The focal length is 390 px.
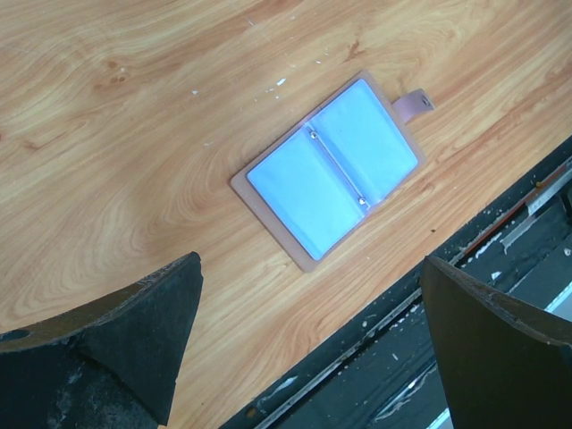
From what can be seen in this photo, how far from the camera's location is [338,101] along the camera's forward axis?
32.7cm

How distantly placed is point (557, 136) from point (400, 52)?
0.731ft

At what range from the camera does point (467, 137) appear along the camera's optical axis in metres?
0.379

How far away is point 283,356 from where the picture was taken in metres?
0.336

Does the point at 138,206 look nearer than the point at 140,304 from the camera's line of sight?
No

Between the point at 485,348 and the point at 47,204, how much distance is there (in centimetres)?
28.5

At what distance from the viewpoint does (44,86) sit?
27.2 centimetres

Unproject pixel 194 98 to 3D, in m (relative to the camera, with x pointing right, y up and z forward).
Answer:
(-0.069, 0.088, 0.301)

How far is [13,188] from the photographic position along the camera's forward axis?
271 millimetres

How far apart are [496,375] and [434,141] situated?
0.317 metres

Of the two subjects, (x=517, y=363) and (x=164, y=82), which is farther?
(x=164, y=82)

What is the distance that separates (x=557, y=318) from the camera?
0.280 ft

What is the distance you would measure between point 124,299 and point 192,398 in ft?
0.828

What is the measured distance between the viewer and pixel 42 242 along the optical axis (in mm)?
278

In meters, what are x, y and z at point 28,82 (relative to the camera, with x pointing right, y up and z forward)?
(-0.171, 0.088, 0.269)

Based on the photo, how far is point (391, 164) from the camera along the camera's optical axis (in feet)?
1.133

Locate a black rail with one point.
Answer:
(382, 361)

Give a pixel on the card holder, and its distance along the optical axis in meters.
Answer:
(331, 170), 0.328 meters

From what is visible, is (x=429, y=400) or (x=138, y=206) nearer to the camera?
(x=138, y=206)
